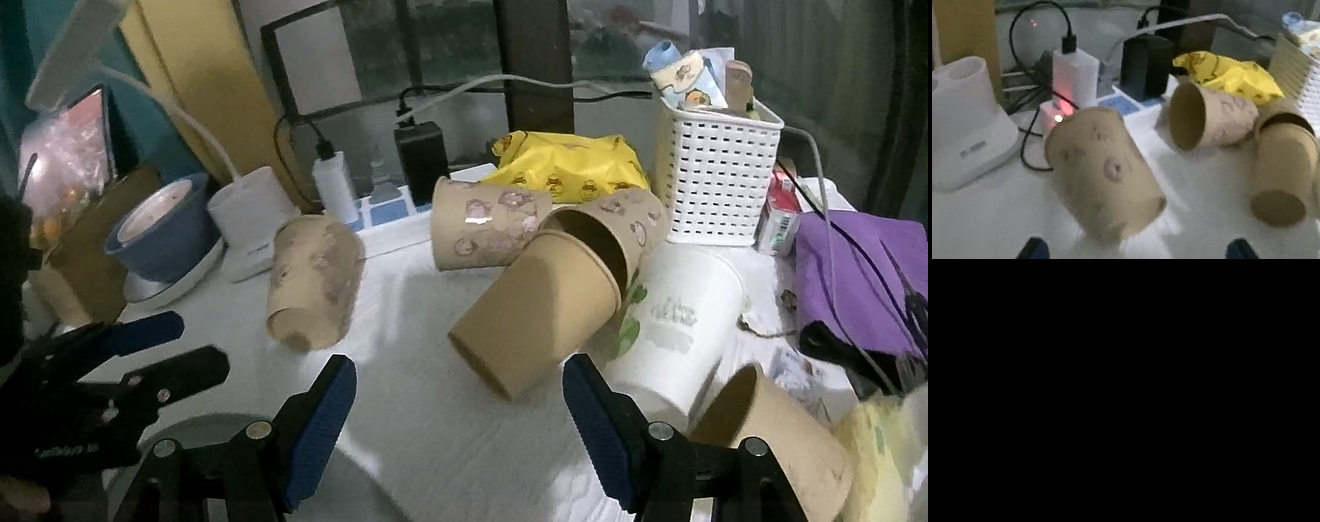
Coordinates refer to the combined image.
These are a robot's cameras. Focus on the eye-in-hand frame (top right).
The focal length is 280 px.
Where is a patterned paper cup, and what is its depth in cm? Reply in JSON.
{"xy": [1103, 174], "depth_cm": 18.2}
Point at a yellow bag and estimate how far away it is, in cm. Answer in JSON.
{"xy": [1233, 76], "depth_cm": 30.6}
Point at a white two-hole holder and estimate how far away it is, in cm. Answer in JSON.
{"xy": [964, 127], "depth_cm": 22.7}
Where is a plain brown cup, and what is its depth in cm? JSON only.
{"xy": [1285, 168], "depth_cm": 21.8}
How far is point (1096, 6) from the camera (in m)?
0.357
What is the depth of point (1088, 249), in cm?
20.0
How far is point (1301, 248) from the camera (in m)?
0.224
